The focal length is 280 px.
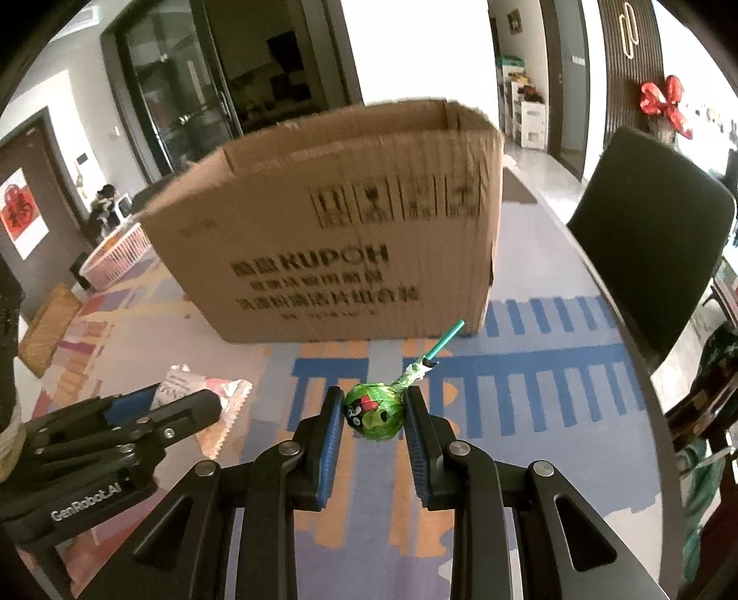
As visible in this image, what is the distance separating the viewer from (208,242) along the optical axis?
5.96 inches

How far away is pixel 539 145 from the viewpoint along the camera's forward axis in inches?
95.87

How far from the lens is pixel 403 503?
141 mm

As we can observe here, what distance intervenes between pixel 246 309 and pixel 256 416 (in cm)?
8.2

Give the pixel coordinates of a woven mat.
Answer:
[46, 328]

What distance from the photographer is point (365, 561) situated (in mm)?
119

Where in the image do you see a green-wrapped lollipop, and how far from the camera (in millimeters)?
(374, 411), 102 millimeters

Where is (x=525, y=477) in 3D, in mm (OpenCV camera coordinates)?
(44, 46, 64)

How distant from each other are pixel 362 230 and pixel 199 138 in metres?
1.853

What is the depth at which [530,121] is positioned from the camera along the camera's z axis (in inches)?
89.02

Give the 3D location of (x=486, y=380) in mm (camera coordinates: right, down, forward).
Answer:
(79, 43, 184)

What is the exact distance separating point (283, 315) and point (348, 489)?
130 millimetres

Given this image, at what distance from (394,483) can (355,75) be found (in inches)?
53.66

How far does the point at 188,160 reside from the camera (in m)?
1.354

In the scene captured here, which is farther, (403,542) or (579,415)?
(579,415)

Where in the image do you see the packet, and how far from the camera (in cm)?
[233, 405], 15.1 cm

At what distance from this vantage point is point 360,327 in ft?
0.686

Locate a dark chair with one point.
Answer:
[655,231]

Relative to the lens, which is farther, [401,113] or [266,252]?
[401,113]

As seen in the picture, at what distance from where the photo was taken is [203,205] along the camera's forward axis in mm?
131
